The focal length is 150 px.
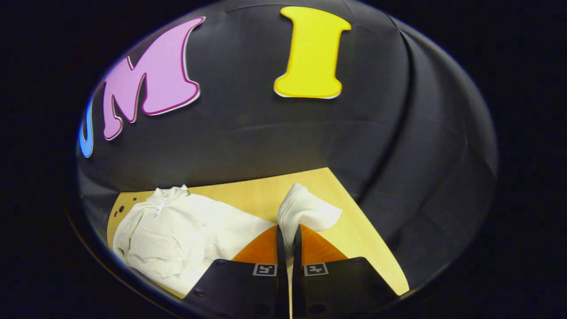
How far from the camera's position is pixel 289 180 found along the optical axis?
0.485 m

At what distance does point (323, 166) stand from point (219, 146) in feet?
1.210

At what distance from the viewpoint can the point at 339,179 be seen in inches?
21.95

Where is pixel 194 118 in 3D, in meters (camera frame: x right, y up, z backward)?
(-0.210, 0.117, -0.269)

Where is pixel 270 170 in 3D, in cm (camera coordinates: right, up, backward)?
(-4.8, -2.8, -47.1)

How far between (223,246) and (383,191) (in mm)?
587

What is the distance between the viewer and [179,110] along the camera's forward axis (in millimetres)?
236

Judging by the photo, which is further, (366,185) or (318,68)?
(366,185)

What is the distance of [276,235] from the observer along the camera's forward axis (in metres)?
0.111

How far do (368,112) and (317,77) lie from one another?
21.2 cm

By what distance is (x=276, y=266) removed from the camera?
2.44 inches

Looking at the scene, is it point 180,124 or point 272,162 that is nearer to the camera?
point 180,124

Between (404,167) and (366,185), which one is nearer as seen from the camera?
(404,167)

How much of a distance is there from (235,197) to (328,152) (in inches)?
13.72

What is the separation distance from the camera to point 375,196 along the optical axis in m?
0.491

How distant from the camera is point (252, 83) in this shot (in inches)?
9.93

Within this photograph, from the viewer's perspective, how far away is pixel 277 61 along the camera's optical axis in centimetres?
22.6
